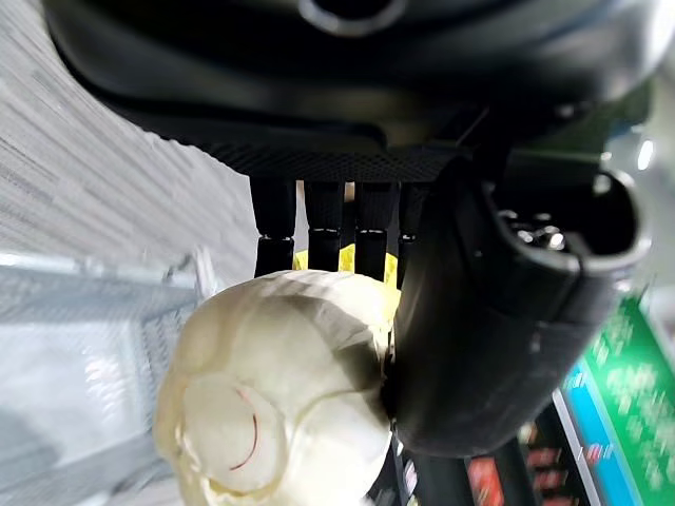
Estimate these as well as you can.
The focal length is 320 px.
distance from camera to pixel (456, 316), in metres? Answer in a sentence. As far as I can tell, pixel (456, 316) is 0.056 m from the camera.
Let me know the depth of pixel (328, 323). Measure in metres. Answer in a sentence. The image puts pixel (328, 323) at a depth of 0.085 m.
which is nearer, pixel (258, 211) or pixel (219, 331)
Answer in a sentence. Between pixel (258, 211) and pixel (219, 331), the one closer to the camera is pixel (219, 331).
